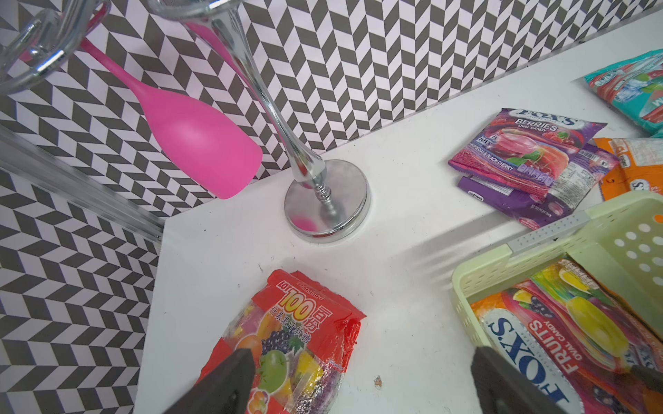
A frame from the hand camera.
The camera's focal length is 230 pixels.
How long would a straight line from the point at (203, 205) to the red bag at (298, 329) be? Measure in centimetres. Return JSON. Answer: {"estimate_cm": 36.5}
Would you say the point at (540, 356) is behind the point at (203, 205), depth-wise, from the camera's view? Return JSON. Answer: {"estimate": false}
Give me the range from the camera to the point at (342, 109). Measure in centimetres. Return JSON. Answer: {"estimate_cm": 43.9}
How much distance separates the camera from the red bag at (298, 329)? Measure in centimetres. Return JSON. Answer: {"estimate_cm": 27.4}
